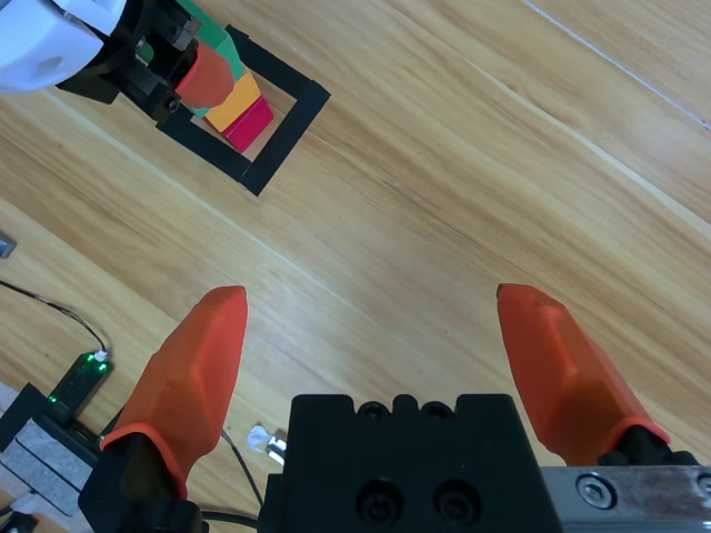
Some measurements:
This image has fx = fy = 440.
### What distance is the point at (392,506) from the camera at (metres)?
0.069 m.

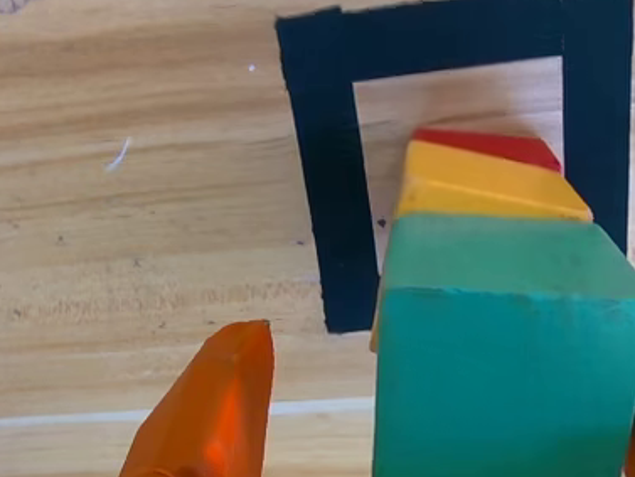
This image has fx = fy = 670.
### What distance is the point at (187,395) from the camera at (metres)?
0.116 m.

